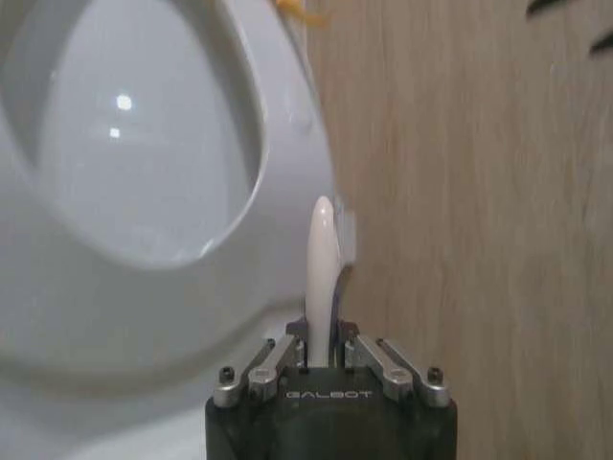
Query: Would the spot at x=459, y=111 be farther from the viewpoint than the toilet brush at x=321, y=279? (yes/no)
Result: yes
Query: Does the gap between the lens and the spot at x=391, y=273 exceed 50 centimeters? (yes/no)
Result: yes
